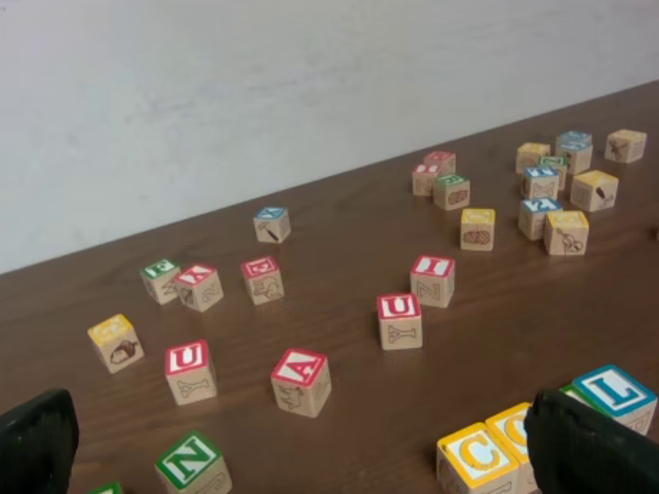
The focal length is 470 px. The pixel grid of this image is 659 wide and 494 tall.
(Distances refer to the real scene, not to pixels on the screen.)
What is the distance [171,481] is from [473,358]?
214mm

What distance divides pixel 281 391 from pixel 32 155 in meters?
0.394

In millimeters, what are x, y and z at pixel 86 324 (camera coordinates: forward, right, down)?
(422, -230, 73)

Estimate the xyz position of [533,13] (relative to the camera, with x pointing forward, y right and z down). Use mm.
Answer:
(682, 289, -332)

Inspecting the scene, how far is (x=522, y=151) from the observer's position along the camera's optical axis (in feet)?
1.917

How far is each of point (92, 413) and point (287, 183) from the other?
0.388 m

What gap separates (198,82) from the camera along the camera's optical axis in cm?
52.5

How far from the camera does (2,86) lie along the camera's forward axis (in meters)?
0.444

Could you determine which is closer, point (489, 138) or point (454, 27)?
point (454, 27)

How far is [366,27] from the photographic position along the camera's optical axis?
583mm

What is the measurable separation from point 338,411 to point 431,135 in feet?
1.638

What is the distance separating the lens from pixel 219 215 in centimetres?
59.2

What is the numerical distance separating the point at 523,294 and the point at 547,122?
18.03 inches

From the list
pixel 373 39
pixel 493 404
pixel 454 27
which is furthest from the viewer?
pixel 454 27

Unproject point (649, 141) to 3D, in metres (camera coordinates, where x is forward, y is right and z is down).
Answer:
(0.641, 0.421, -0.140)

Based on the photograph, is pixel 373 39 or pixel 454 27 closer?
pixel 373 39

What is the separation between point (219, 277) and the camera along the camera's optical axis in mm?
466

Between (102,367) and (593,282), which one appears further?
(593,282)

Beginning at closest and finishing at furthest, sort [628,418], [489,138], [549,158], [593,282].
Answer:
[628,418], [593,282], [549,158], [489,138]

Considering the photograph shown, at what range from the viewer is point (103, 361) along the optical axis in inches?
14.22

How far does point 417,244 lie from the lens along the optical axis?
18.93 inches

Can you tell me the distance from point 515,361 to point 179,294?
0.285m

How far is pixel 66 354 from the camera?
15.22 inches
